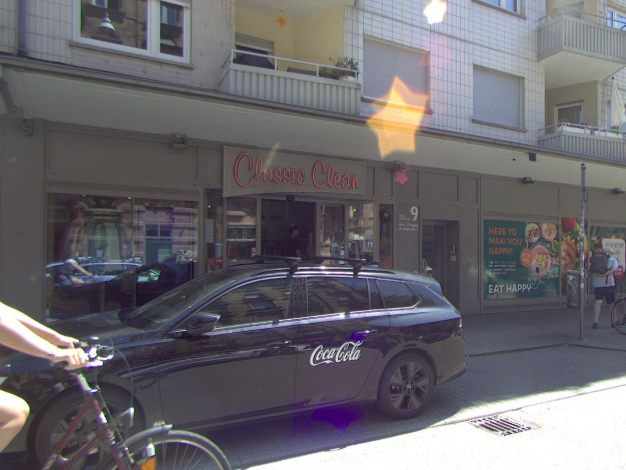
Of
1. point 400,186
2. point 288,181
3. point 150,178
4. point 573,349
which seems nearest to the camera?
point 573,349

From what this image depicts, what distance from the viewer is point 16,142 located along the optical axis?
26.6 ft

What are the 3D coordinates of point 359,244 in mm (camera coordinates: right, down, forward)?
(1077, 210, 10972)

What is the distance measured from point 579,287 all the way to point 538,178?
4665 mm

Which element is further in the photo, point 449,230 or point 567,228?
point 567,228

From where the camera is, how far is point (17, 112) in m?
8.07

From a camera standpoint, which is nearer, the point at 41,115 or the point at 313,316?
the point at 313,316

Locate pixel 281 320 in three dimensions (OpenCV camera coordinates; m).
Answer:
(-0.27, 0.72, 4.31)

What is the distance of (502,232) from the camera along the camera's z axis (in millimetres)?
11899

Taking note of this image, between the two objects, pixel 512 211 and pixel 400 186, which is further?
pixel 512 211

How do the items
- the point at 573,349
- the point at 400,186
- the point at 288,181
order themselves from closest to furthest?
the point at 573,349 → the point at 288,181 → the point at 400,186

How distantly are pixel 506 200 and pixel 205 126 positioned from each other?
7.64m

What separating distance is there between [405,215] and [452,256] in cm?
202

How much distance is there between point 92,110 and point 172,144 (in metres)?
1.38

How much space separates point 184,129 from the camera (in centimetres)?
873

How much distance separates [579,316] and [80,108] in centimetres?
1083

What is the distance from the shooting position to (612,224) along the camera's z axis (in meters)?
13.7

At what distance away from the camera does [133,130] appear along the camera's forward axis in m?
8.70

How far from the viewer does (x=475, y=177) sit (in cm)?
1171

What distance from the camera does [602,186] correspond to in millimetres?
13560

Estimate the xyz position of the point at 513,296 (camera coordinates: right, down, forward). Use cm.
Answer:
(519, 152, 1197)

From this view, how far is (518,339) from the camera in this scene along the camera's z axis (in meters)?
8.01

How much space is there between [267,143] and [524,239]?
23.6 ft
